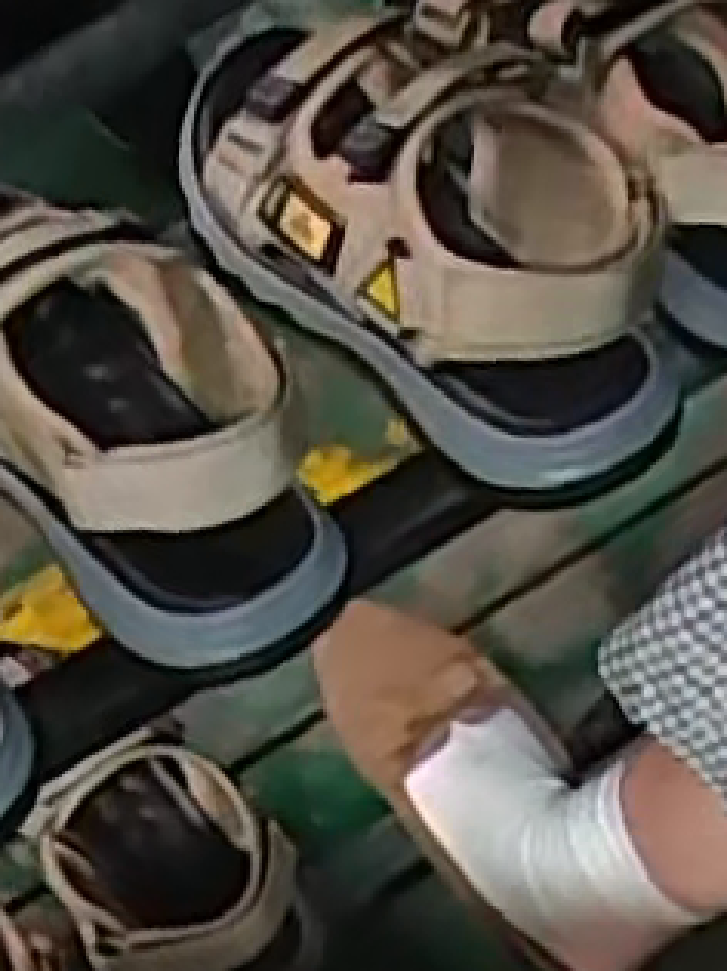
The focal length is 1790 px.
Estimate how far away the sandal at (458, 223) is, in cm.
71.0
